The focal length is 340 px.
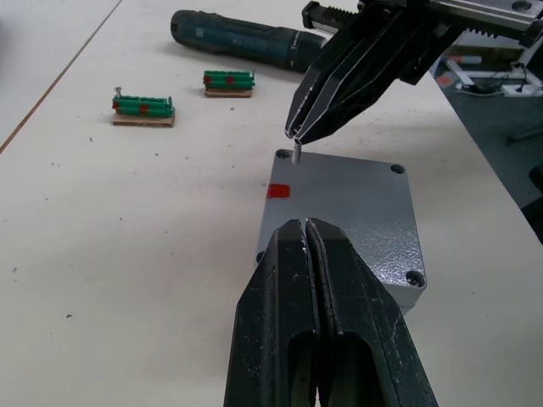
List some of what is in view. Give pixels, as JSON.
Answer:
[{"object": "screw", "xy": [295, 153]}]

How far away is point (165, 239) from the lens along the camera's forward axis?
0.690 feet

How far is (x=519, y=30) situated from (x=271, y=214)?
116 millimetres

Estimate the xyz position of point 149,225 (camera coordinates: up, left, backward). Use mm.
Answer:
(-15, 80, -216)

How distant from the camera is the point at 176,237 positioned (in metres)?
0.211

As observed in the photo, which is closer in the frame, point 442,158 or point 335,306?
point 335,306

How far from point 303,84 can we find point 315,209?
55mm

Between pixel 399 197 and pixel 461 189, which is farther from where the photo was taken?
pixel 461 189

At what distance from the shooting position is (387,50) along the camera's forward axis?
5.68 inches

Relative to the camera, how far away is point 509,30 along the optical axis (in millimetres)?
123

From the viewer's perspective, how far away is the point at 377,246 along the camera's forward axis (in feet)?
0.465

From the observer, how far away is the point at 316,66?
14.4 cm

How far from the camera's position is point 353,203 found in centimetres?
15.5

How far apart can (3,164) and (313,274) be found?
0.278 metres

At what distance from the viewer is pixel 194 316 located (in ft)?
0.585

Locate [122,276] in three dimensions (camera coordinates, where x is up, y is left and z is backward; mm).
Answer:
(-43, 87, -192)

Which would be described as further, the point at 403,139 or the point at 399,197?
the point at 403,139

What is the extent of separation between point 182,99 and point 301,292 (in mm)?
289
